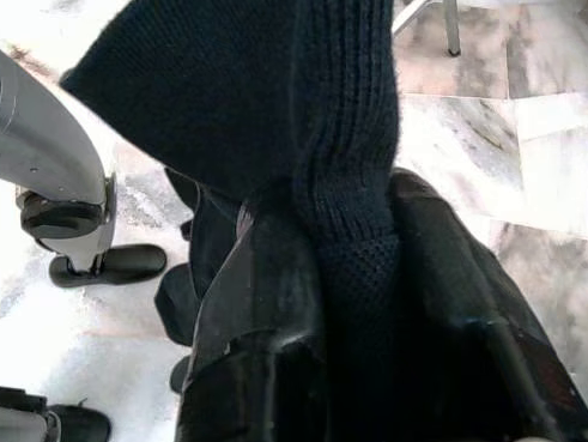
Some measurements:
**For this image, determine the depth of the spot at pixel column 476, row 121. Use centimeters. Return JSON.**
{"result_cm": 107.7}

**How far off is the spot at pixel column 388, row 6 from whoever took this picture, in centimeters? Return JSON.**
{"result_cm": 5.9}

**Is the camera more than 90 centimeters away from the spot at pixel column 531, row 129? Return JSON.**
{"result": true}

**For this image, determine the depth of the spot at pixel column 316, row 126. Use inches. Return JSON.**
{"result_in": 2.5}

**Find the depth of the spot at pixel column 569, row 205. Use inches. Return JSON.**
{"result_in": 41.2}

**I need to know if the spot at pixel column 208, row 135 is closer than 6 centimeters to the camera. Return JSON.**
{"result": false}

